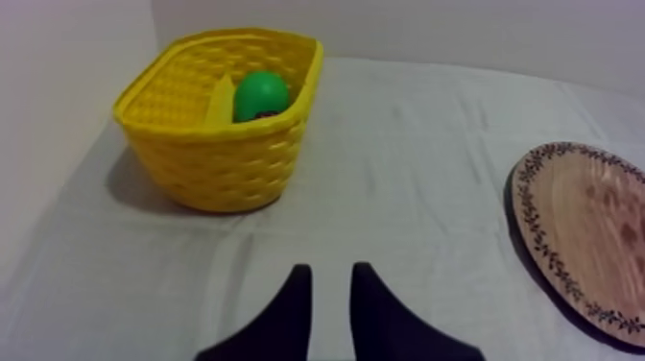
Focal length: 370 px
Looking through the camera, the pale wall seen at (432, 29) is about 578 mm away.
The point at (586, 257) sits 283 mm from the camera.
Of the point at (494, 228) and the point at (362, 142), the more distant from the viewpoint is the point at (362, 142).
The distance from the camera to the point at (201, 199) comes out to 325 mm.
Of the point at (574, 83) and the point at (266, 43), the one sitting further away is the point at (574, 83).
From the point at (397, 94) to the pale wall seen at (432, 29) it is 167 mm.
